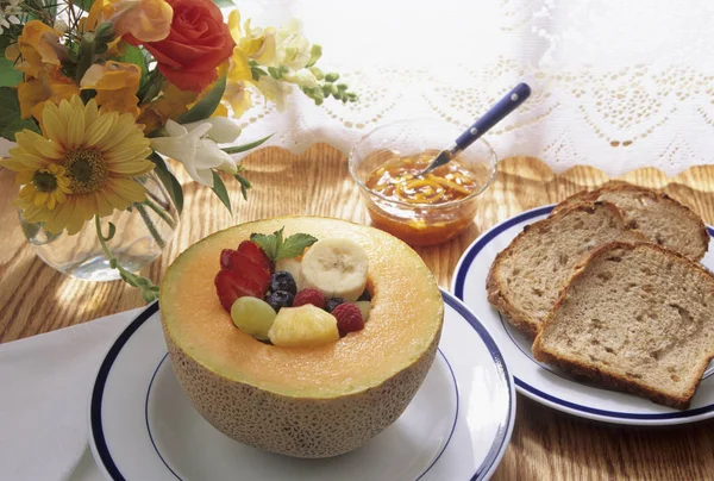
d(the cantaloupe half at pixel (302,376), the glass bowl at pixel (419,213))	24.2 cm.
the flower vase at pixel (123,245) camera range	78.0 cm.
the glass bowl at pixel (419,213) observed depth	82.0 cm.
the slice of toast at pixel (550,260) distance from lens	78.7 cm.
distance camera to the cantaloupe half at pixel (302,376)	60.6 cm.
